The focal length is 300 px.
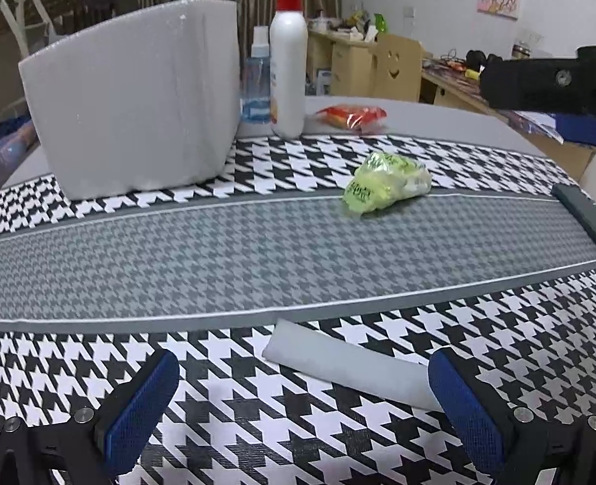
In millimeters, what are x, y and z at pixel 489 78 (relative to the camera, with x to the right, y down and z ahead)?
(66, -59, 79)

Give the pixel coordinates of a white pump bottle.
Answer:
(288, 68)

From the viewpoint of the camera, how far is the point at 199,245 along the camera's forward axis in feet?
0.672

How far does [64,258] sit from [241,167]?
0.601 ft

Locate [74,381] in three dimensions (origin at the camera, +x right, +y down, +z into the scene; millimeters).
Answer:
(-129, 76, 124)

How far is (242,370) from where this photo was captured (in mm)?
141

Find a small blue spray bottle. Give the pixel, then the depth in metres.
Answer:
(257, 87), 0.345 metres

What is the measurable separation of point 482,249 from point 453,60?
1444 millimetres

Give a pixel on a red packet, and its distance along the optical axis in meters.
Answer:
(352,117), 0.342 meters

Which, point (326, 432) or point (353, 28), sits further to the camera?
point (353, 28)

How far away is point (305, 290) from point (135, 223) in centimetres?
15.1

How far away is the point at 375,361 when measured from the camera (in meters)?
0.138

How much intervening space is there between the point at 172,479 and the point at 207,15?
283 mm

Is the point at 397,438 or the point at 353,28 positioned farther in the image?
the point at 353,28

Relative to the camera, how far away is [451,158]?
0.323 m

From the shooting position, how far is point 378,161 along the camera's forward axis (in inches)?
8.68

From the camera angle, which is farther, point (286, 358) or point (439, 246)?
point (439, 246)

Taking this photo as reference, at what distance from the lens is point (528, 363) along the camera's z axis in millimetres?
137

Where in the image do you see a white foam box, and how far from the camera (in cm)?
[134, 97], 18.8 cm

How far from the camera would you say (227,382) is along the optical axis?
0.445ft

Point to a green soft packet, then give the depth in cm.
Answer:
(387, 183), 22.1 cm

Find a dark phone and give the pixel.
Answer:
(595, 230)

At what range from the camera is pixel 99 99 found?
0.597 ft
